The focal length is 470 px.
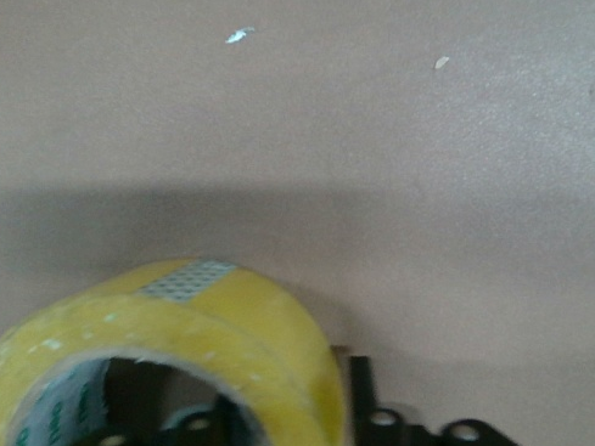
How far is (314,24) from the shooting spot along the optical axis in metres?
0.15

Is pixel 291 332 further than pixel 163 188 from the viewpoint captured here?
No

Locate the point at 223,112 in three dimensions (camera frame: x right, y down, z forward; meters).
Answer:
(-0.024, -0.036, 0.155)

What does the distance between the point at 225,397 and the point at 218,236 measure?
0.05 meters

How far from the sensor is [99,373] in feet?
0.54

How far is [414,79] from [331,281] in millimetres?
70

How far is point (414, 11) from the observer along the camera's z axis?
5.60 inches

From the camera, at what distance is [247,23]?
150 millimetres

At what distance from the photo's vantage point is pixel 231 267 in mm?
151

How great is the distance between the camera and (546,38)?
5.41 inches

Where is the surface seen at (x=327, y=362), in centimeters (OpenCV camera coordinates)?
(0.9, 4.1, 13.8)

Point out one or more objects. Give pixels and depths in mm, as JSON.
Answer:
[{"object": "tape", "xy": [186, 314], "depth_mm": 111}]

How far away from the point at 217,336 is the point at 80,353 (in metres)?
0.04

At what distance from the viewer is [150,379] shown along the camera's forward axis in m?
0.17

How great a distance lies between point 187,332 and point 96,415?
80 mm

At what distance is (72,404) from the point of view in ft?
0.50

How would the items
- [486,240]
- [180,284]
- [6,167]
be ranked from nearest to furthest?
[180,284], [486,240], [6,167]
